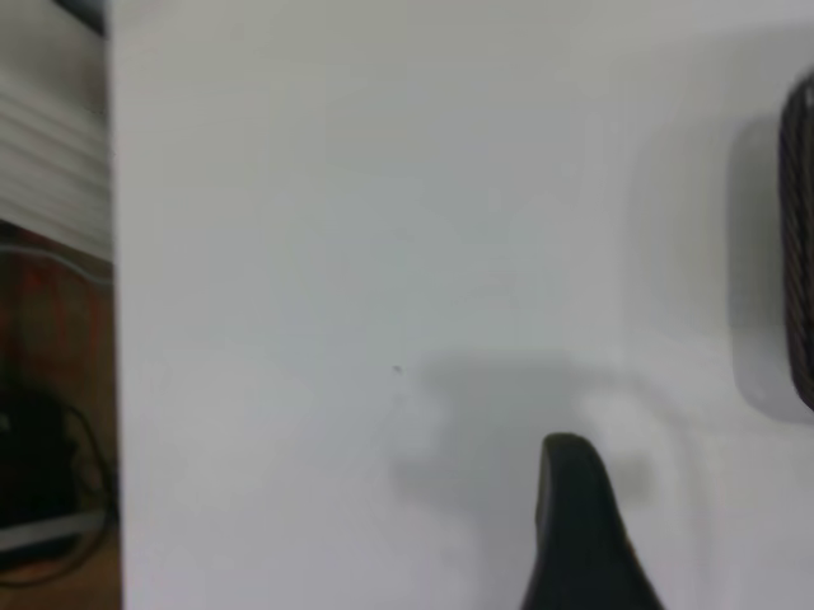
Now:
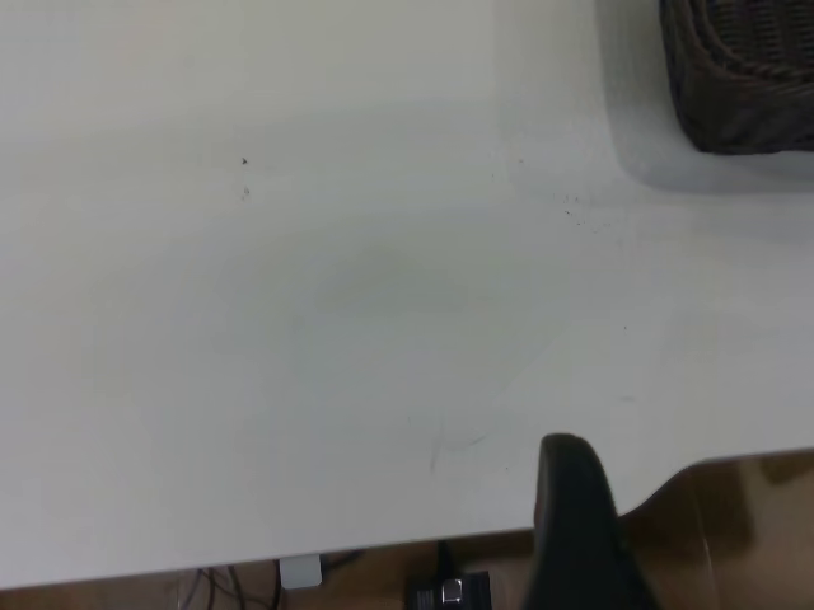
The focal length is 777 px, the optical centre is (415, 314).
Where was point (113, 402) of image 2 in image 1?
[301, 572]
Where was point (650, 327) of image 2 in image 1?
[748, 555]
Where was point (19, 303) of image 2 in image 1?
[228, 481]
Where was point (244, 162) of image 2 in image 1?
[398, 364]
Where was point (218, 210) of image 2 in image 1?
[376, 409]
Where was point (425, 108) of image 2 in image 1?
[556, 319]
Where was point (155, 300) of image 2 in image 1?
[329, 488]
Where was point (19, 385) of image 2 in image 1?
[232, 551]
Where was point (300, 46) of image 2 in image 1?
[447, 250]
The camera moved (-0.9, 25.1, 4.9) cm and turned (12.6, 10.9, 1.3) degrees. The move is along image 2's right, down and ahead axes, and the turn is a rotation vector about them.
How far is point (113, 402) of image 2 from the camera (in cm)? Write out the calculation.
Match in image 1: (301, 572)
Lens distortion: small
With the camera's turn undone = (301, 572) rotated by (-12.6, -10.9, -1.3) degrees = (130, 805)
Parallax in y = 805 - 402 = 403 px
Pixels from centre = 805 - 314 = 491 px
Depth = (focal length * move down - pixels from centre * move ahead) / parallax = (777 * 25.1 - 491 * 4.9) / 403 = (19502.7 - 2405.9) / 403 = 17096.8 / 403 = 42.4 cm
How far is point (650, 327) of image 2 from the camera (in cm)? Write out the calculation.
Match in image 1: (748, 555)
Lens distortion: small
With the camera's turn undone = (748, 555) rotated by (-12.6, -10.9, -1.3) degrees = (614, 730)
Parallax in y = 730 - 327 = 403 px
Pixels from centre = 730 - 314 = 416 px
Depth = (focal length * move down - pixels from centre * move ahead) / parallax = (777 * 25.1 - 416 * 4.9) / 403 = (19502.7 - 2038.4) / 403 = 17464.3 / 403 = 43.3 cm
